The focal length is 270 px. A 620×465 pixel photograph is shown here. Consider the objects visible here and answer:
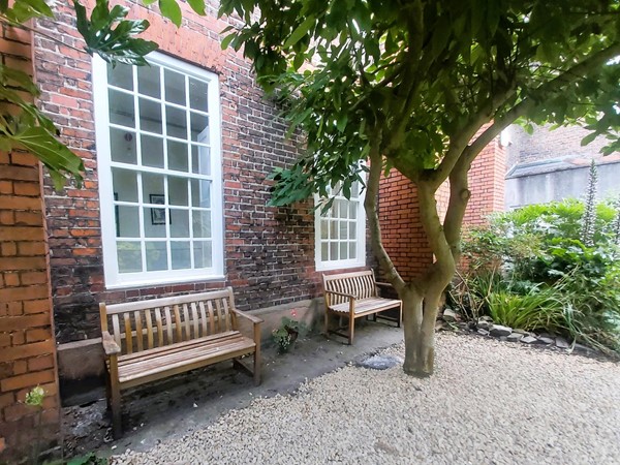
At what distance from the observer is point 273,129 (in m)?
3.94

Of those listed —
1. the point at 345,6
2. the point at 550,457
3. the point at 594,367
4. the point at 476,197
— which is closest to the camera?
the point at 345,6

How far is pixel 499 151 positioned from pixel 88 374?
23.7ft

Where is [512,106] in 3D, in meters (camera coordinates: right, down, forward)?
(1.70, -1.06, 2.28)

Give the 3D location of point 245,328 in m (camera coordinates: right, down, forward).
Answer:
(-0.87, 1.28, 3.64)

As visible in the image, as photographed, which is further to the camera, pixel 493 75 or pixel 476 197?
pixel 476 197

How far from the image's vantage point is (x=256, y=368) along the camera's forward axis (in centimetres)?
277

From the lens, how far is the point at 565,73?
72.8 inches

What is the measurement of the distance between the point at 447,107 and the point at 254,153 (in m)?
2.43

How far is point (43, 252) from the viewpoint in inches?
69.2

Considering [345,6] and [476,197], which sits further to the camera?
[476,197]

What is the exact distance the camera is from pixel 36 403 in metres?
1.55

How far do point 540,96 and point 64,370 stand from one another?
14.6 ft

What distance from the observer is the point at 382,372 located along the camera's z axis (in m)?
3.00

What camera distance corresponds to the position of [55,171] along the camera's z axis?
4.29ft

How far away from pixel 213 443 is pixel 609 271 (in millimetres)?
5294

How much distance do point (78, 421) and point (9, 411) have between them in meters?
0.80

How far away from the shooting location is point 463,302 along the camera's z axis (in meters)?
4.61

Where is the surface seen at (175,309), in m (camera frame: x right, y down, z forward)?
(-1.42, 0.81, 2.85)

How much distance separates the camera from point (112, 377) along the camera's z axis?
2.07 metres

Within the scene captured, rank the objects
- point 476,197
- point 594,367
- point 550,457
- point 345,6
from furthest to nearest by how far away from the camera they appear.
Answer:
1. point 476,197
2. point 594,367
3. point 550,457
4. point 345,6

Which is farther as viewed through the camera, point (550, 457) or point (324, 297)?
point (324, 297)

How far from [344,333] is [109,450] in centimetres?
307
